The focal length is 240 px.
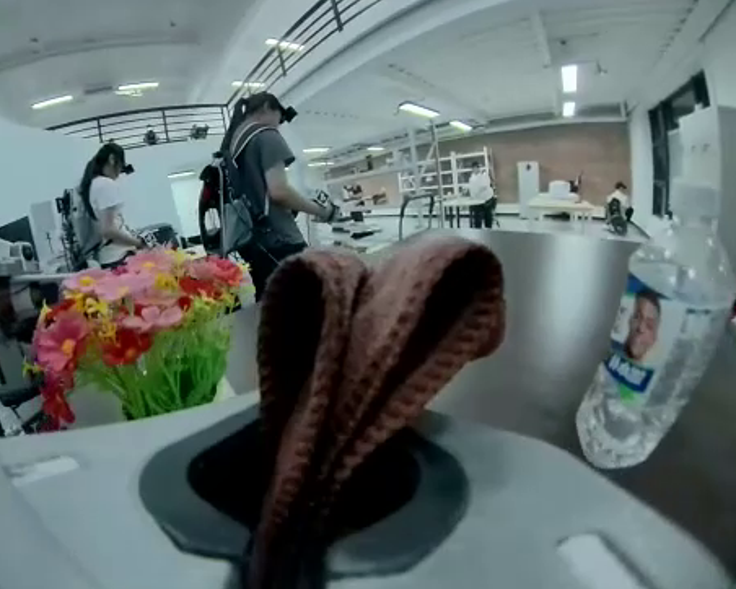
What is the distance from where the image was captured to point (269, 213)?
37.70 inches

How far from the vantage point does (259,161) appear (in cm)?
87.2

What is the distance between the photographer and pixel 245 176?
874 mm

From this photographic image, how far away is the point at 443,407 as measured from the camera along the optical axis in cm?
25.2

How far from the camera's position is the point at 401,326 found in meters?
0.075

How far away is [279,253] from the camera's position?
103.8 cm

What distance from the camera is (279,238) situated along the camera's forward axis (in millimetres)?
1009

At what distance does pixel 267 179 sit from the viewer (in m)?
0.902
